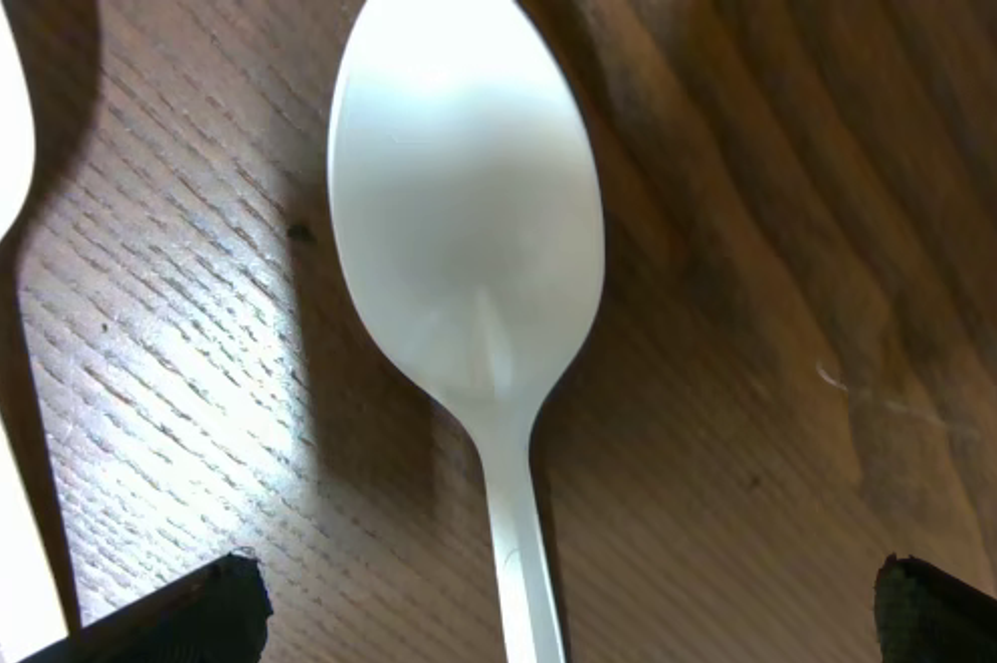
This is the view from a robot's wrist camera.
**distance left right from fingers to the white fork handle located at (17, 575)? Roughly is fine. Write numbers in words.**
Left by ten centimetres

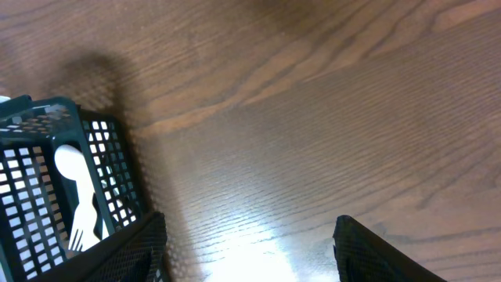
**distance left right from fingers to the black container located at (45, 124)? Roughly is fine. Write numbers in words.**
Left by twenty-three centimetres

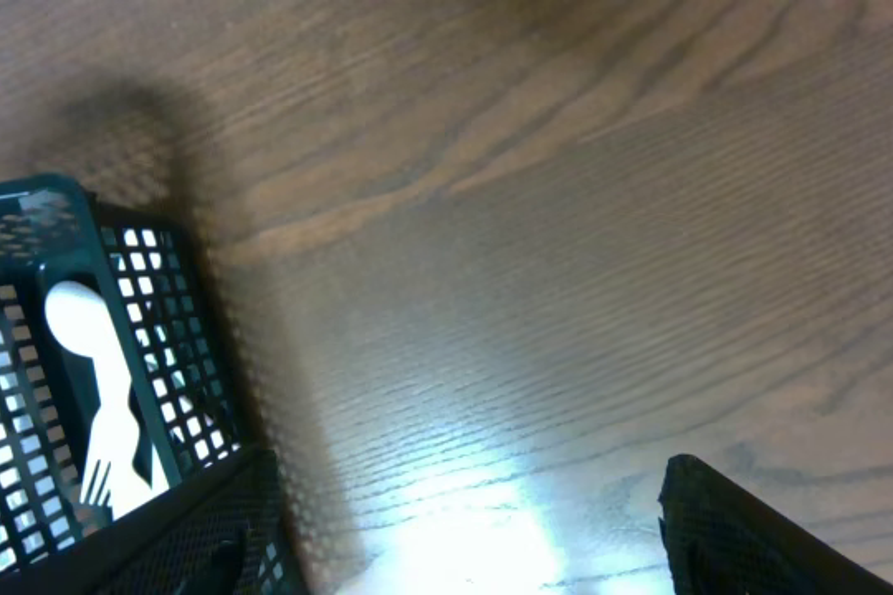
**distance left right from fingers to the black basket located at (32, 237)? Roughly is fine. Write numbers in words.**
Left by twenty-three centimetres

